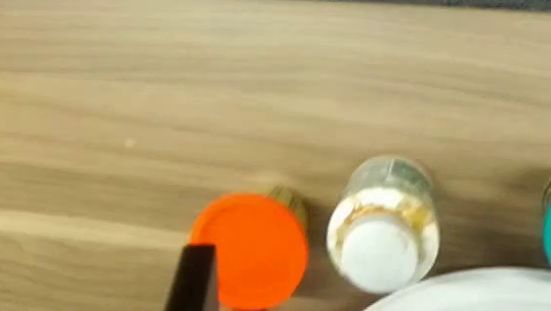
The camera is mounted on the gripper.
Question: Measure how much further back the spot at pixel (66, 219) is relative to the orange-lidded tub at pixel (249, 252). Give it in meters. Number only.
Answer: 0.072

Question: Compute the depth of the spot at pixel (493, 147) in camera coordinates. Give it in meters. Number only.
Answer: 0.331

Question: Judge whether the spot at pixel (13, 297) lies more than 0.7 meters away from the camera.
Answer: No.

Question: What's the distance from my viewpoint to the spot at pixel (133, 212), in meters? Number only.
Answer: 0.371

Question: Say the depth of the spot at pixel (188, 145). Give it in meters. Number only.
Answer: 0.359

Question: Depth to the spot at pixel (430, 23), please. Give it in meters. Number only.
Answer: 0.326

